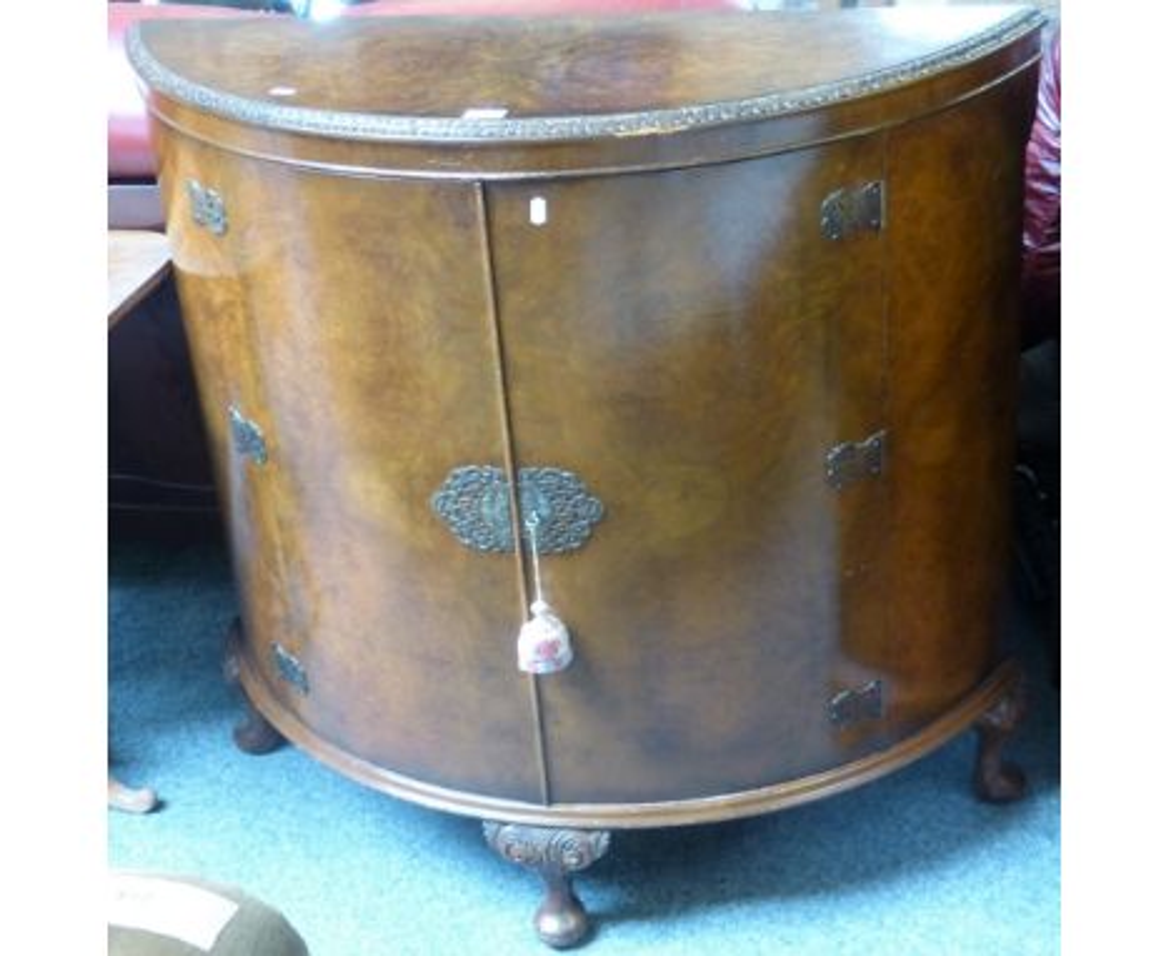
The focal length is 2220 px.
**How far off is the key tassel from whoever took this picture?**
Approx. 209 centimeters.

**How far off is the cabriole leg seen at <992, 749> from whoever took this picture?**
Approx. 241 centimeters.

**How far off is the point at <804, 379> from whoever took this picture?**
Approx. 204 centimeters.

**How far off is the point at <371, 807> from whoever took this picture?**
Approx. 251 centimeters.

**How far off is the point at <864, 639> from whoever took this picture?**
Approx. 220 centimeters.

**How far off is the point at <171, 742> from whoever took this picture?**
Approx. 263 centimeters.

